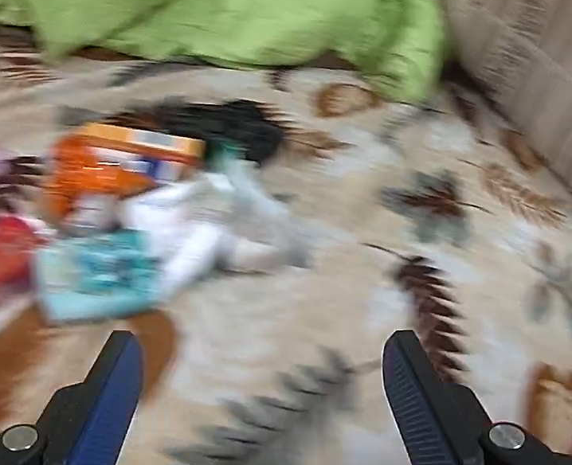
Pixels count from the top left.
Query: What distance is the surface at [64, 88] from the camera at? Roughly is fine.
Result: 517 millimeters
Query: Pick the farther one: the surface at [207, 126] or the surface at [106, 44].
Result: the surface at [106, 44]
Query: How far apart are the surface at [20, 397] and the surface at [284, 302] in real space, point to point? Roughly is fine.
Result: 205 millimeters
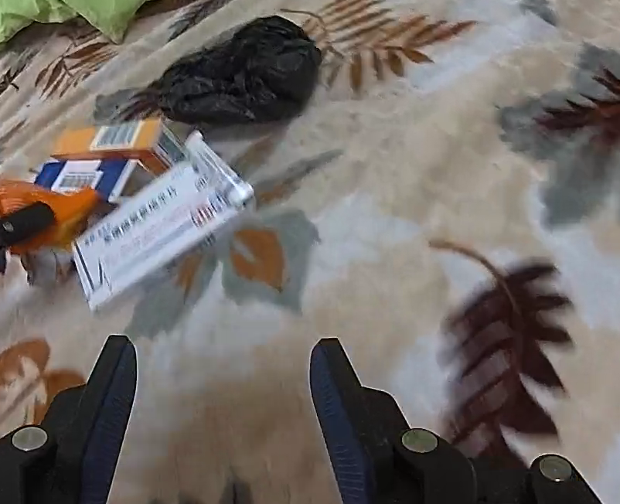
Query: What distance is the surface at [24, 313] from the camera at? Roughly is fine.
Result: 294 millimeters
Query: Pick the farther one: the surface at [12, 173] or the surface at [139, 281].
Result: the surface at [12, 173]
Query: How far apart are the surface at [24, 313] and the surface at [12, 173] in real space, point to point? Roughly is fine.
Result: 180 millimeters
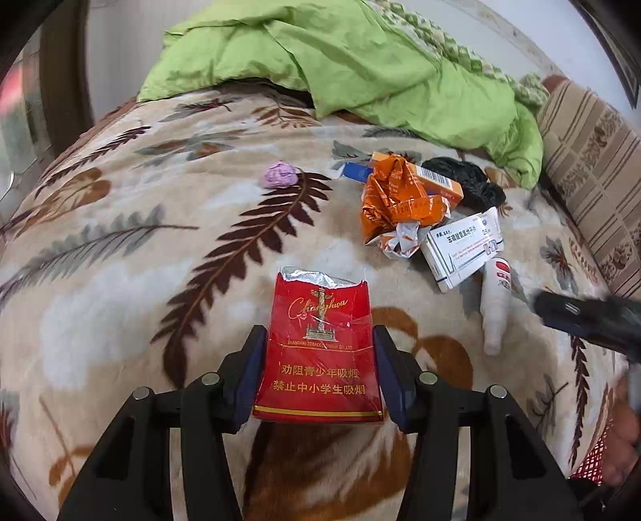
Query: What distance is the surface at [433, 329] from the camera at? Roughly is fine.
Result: 160 millimeters
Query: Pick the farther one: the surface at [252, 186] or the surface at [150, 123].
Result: the surface at [150, 123]
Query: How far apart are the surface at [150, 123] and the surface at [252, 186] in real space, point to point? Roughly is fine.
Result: 313 millimeters
